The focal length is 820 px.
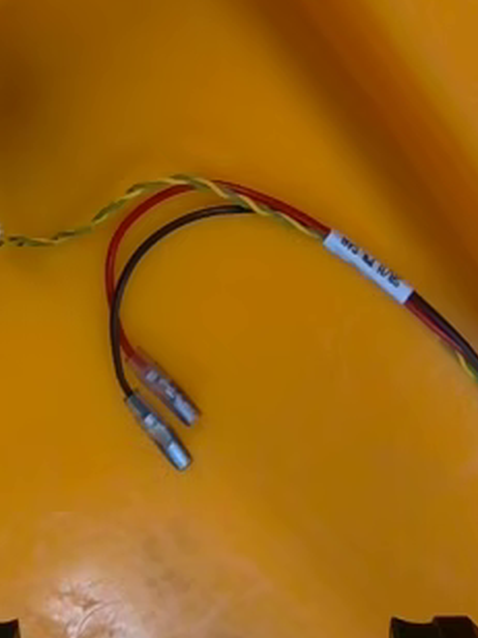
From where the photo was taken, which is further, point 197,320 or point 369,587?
point 369,587

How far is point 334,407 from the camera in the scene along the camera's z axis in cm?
20.2

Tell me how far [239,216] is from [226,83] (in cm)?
3.0

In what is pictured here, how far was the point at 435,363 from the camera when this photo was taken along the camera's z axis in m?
0.20

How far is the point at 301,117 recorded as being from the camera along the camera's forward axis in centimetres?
17.6

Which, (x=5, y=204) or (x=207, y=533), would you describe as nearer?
(x=5, y=204)

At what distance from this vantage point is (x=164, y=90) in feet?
0.57

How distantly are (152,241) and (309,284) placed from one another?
0.04 meters

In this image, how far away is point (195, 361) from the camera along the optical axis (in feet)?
0.65

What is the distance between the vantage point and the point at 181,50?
17.2 cm

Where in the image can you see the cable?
(365, 262)

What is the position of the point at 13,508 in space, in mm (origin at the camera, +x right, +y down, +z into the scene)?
(-59, 49, 215)

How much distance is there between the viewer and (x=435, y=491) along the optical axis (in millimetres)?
209

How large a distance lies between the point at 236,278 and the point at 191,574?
0.08m

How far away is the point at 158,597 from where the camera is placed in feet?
0.73

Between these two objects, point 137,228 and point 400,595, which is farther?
point 400,595

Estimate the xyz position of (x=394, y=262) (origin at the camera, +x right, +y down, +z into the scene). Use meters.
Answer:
(0.035, -0.013, 0.188)

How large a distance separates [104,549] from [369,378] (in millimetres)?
83
